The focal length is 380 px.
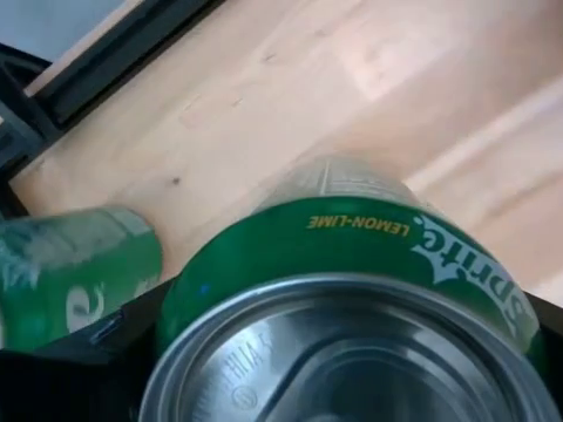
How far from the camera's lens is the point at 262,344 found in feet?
0.20

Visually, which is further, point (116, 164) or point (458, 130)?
point (116, 164)

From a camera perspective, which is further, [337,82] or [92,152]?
[92,152]

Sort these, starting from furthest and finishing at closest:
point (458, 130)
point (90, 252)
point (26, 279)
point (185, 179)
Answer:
1. point (185, 179)
2. point (458, 130)
3. point (90, 252)
4. point (26, 279)

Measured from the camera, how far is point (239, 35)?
0.23 metres

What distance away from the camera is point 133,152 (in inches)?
9.62

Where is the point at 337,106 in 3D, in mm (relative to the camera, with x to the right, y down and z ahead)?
(33, -62, 224)

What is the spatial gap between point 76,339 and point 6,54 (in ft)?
0.80

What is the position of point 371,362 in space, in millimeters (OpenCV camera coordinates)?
(14, 24, 60)

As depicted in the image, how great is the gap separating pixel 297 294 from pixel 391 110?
187 millimetres

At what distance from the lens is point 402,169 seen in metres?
0.22

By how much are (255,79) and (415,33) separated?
0.311ft

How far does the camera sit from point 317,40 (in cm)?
22.1

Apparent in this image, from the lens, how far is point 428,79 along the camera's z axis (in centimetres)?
21.5

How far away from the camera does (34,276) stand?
13.6cm

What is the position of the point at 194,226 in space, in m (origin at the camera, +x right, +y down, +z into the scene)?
(-0.056, 0.010, 0.245)

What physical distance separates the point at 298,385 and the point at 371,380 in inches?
0.46

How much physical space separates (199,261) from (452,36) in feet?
0.69

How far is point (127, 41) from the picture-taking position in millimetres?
220

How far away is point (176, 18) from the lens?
0.22 metres

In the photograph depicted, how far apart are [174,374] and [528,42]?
0.791 ft

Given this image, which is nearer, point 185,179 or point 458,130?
point 458,130

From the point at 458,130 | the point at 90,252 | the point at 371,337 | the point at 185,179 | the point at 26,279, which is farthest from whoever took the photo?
the point at 185,179
